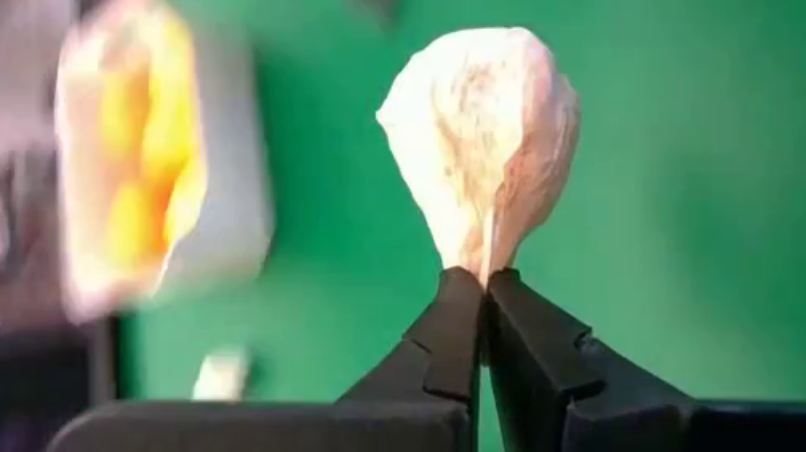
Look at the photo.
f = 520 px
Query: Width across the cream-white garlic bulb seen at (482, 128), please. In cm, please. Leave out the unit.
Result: 4.1
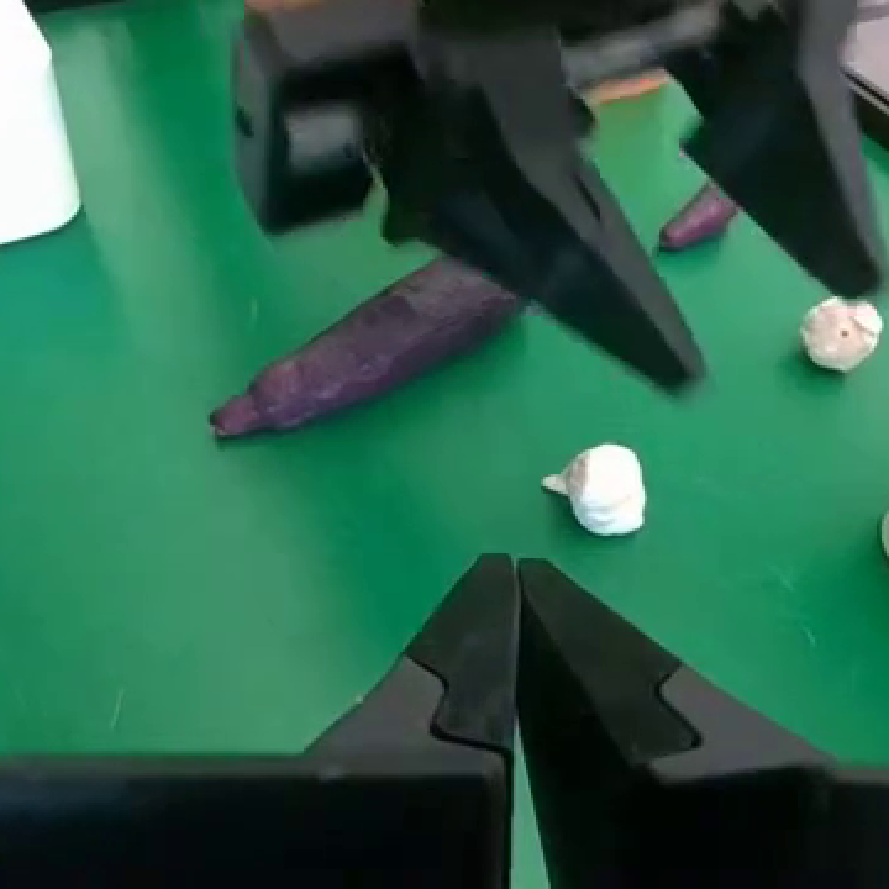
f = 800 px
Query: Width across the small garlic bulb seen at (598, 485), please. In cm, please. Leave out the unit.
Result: 3.8
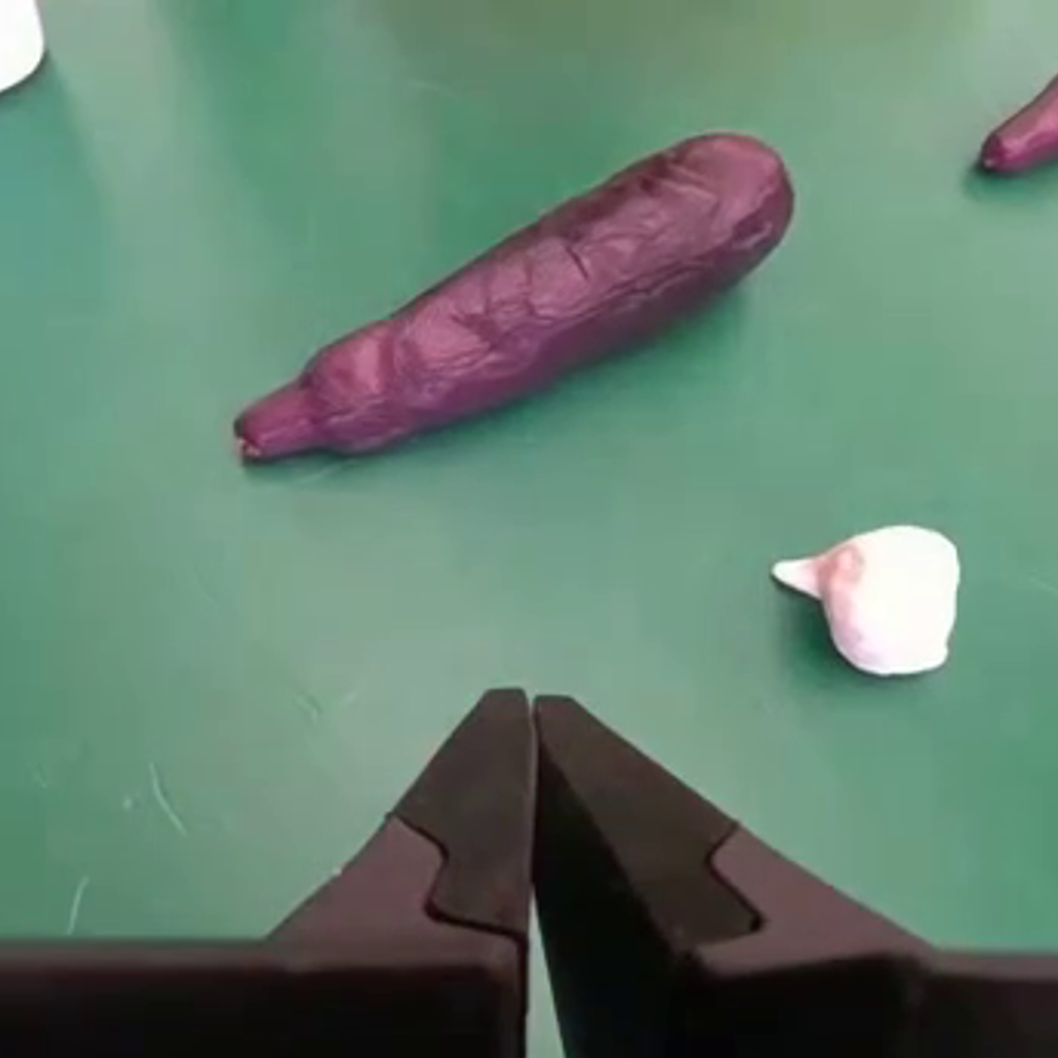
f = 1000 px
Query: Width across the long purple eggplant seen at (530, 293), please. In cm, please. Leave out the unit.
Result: 3.5
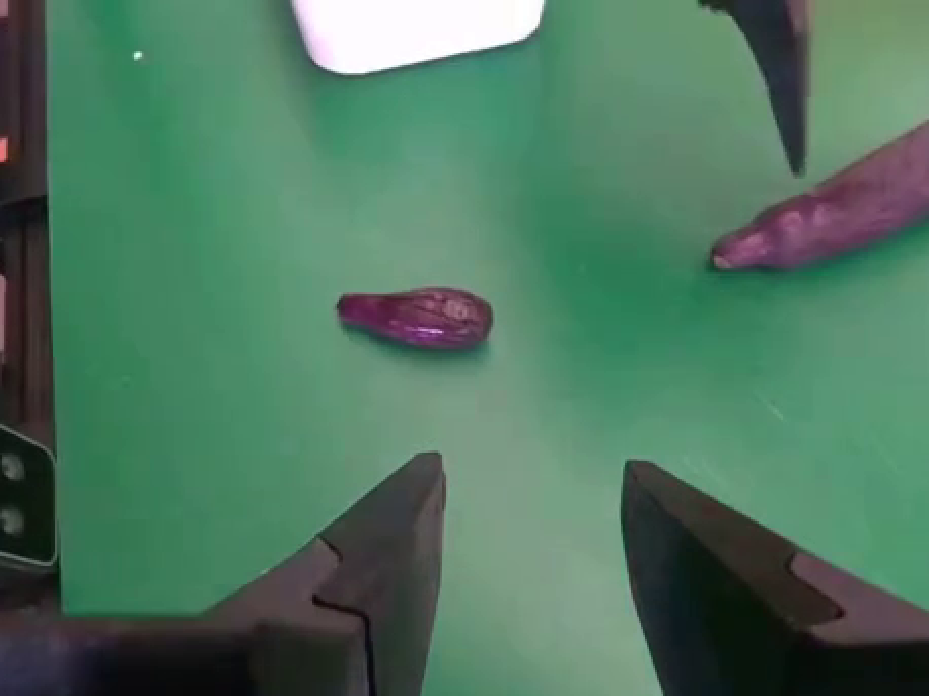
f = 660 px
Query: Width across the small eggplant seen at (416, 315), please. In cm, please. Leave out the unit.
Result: 2.2
